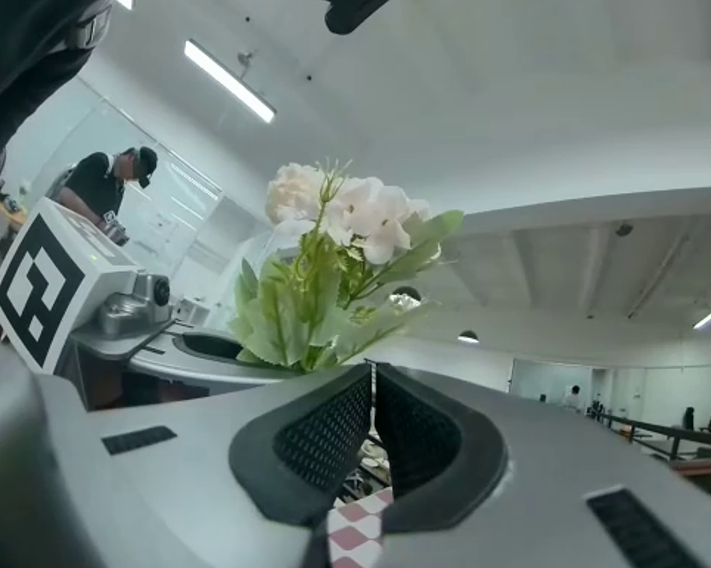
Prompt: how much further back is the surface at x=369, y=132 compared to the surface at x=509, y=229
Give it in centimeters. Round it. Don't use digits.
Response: one hundred thirty centimetres

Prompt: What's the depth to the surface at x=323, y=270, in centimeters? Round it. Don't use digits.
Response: thirteen centimetres

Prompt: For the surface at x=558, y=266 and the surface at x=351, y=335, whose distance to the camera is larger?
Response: the surface at x=558, y=266

